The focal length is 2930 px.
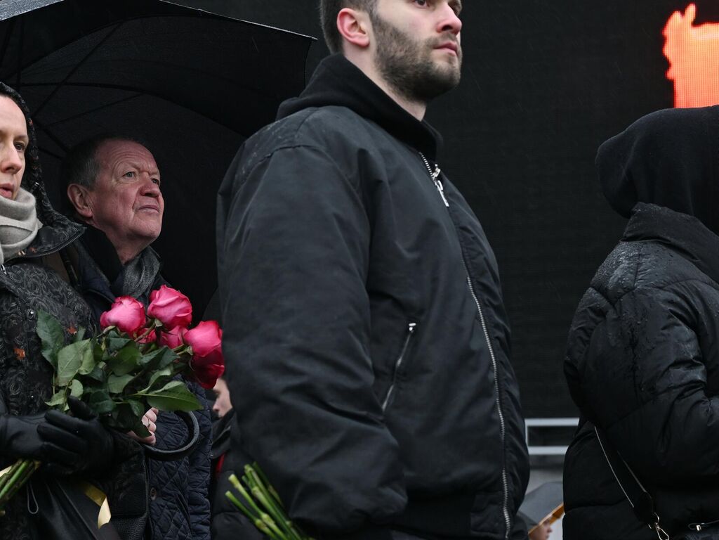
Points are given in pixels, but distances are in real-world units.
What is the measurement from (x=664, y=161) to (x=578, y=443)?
2.01 ft

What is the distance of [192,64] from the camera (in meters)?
6.89

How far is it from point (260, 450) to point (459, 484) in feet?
0.93

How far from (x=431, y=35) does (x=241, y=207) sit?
0.51 m

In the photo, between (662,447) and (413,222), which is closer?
(413,222)

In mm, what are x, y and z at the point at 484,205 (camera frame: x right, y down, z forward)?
(408, -211, 9628)

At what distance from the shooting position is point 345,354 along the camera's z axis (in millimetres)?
3606

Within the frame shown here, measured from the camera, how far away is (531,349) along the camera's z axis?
31.3 feet

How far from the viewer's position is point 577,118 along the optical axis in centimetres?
941

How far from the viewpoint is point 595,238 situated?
9.41 meters

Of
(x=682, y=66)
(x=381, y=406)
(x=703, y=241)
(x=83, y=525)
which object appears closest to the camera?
(x=381, y=406)

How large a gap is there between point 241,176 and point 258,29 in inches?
108

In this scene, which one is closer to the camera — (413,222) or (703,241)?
(413,222)

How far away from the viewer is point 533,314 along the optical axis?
31.4 feet

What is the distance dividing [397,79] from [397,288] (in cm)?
60

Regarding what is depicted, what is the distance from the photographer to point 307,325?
3618mm

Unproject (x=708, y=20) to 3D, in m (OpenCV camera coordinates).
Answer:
(1.08, -0.78, 9.16)

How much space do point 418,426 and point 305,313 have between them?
0.22 metres

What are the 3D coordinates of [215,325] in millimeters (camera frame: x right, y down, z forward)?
(-264, 103, 5384)

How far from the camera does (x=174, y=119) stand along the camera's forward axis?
7.09 m

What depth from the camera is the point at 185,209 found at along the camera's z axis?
23.7 feet

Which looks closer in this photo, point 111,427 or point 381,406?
point 381,406

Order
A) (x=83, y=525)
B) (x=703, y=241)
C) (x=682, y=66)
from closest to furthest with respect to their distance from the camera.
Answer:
(x=83, y=525), (x=703, y=241), (x=682, y=66)
